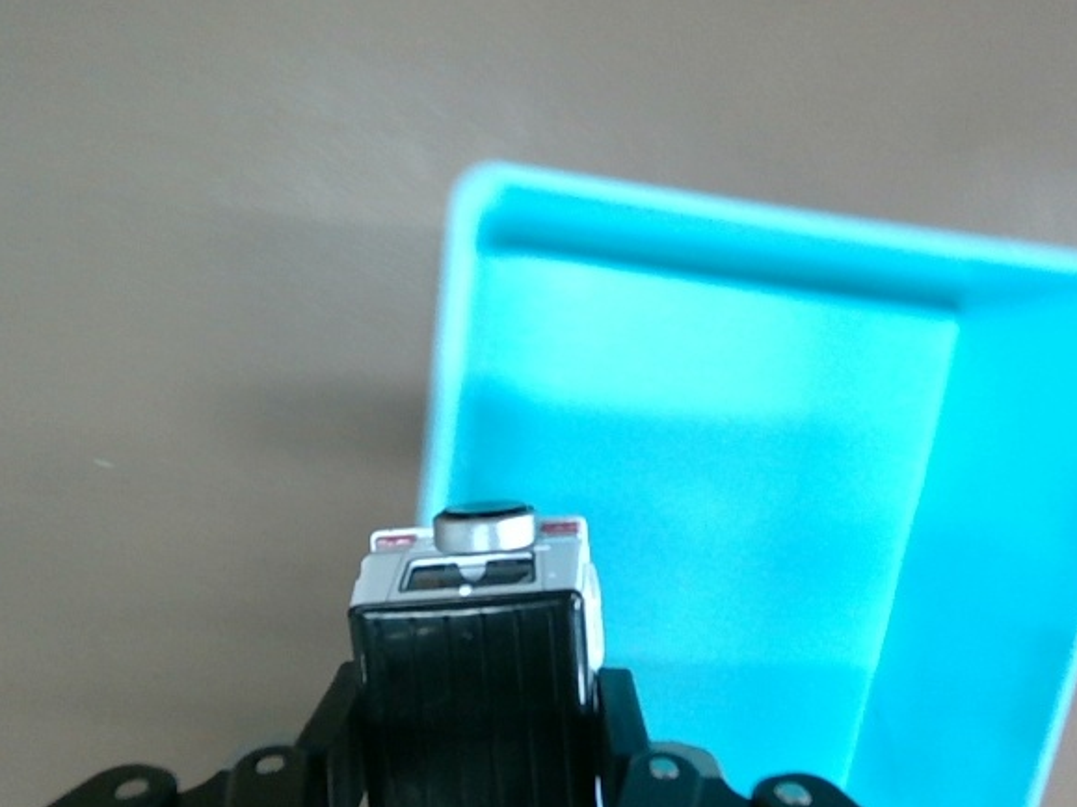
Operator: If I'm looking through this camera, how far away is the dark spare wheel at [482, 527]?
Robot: 15.2 cm
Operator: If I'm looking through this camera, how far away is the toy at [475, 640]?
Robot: 13.4 cm
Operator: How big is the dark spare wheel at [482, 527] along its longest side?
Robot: 2.1 cm
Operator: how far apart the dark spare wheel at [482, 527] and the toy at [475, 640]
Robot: 2.6 cm
